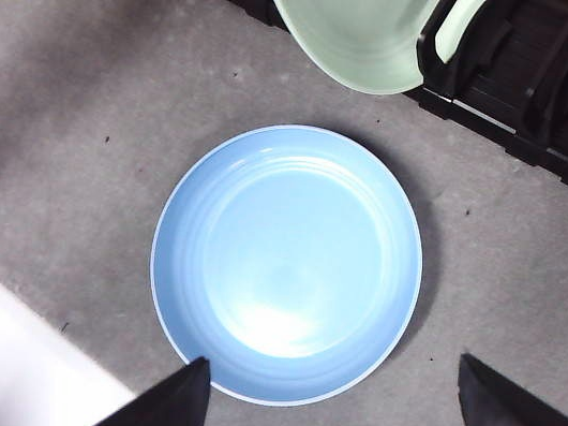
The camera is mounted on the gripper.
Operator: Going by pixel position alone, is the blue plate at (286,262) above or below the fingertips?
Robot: In the 2D image, the blue plate at (286,262) is above the fingertips.
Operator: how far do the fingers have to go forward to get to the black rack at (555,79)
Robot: The fingertips would draw level with the black rack at (555,79) after a forward move of 9.2 in.
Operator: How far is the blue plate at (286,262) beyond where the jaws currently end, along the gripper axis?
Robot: Counting only the direction the gripper points, the blue plate at (286,262) is ahead of the jaw tips by 9.2 in.
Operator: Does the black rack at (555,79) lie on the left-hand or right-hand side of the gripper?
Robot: Measured against the claw, the black rack at (555,79) lies right.
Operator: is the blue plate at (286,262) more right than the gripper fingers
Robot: No
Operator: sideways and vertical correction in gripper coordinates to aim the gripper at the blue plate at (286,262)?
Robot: Aligning the claw with the blue plate at (286,262) in the gripper's own frame takes 1.4 in to the left and 2.5 in down.
